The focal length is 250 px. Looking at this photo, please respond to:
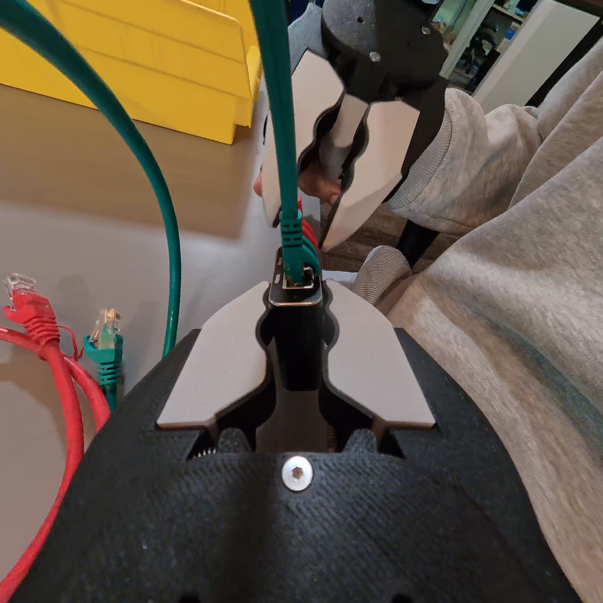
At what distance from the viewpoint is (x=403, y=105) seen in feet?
0.447

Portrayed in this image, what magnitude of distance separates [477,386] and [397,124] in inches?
6.41

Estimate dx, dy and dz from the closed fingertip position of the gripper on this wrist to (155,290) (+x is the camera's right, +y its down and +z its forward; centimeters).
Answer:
(-10.0, 0.2, 3.2)

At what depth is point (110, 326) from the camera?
0.138 metres

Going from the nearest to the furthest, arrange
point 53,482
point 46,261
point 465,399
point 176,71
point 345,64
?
point 465,399 < point 53,482 < point 345,64 < point 46,261 < point 176,71

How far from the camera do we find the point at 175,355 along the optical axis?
82 mm

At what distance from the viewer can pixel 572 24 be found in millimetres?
1787

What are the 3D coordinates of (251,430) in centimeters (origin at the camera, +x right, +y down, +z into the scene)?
(-1.5, 3.8, 7.5)

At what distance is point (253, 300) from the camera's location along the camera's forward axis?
0.109 metres

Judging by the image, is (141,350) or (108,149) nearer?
(141,350)

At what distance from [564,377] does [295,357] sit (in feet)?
0.509

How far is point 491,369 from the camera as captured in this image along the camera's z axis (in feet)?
0.538

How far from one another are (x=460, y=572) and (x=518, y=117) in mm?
317

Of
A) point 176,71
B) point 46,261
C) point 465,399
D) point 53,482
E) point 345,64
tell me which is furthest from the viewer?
point 176,71

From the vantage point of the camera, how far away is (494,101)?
2.236 meters

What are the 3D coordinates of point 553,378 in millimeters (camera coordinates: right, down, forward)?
(145, 44, 145)

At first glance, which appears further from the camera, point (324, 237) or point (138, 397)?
point (324, 237)

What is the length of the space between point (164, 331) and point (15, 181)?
16.8 centimetres

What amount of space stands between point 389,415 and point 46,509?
15.7cm

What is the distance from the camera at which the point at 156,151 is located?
247 millimetres

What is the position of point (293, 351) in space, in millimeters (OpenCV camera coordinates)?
(-3, 22, 112)

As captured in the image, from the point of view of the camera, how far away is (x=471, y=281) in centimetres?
18.7

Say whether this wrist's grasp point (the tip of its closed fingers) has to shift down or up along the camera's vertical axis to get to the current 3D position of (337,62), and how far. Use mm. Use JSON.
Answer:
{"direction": "up", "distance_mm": 120}

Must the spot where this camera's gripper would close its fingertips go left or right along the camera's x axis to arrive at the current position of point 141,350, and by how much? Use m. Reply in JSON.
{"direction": "left", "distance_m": 0.096}

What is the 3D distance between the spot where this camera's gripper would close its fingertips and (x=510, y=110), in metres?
0.256

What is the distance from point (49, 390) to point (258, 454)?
14.8 cm

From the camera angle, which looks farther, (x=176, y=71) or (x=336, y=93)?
(x=176, y=71)
